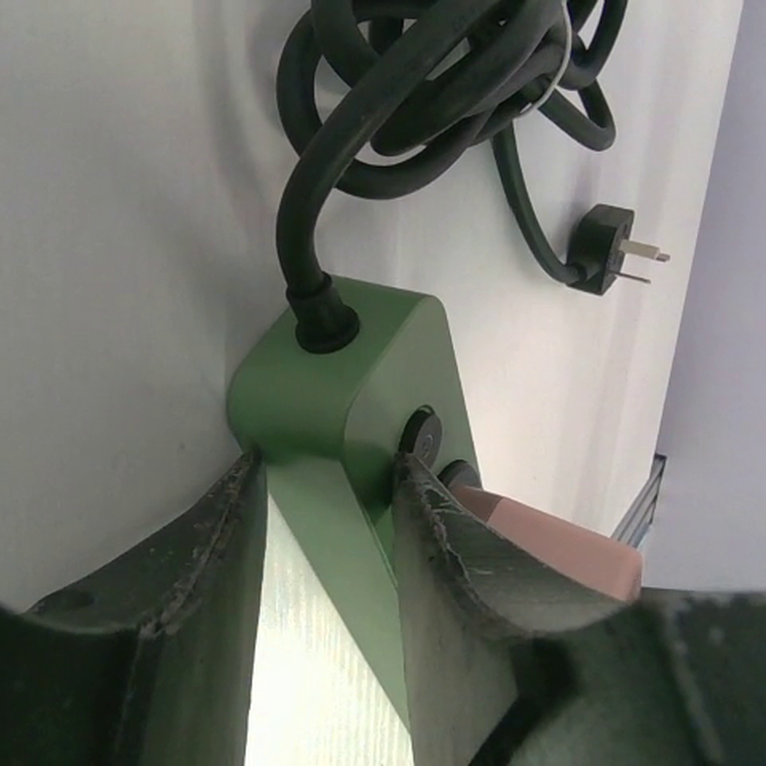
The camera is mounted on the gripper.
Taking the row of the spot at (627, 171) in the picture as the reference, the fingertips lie below it.
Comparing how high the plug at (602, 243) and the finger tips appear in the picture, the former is higher.
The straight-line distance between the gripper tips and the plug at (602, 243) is 205 mm.
